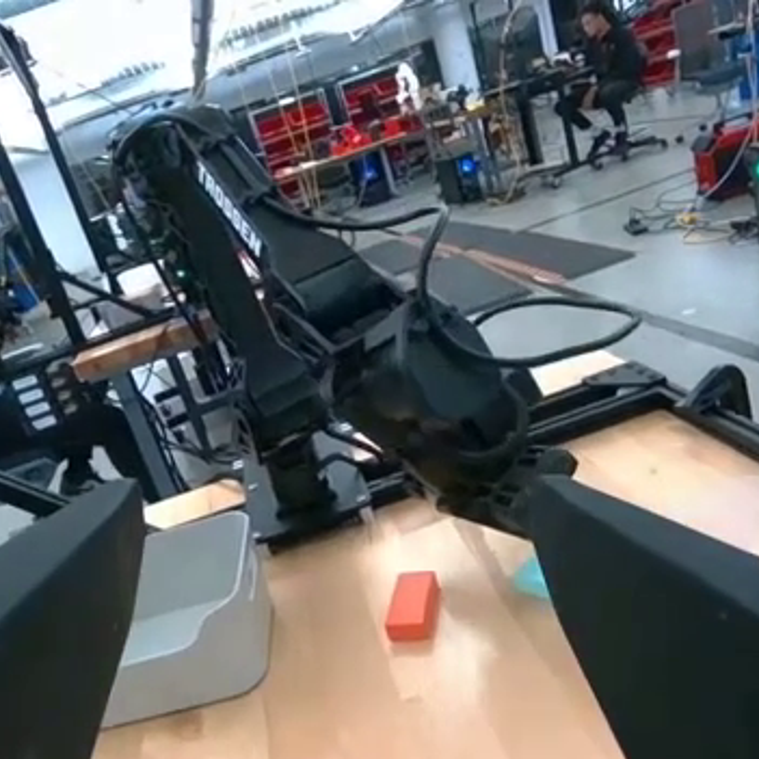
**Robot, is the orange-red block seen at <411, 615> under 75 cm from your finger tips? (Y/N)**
Y.

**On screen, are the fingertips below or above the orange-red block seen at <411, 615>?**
Above.

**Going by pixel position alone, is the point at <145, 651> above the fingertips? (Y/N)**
N.

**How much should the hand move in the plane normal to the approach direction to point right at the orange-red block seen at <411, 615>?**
8.3 cm right / 28.4 cm down.

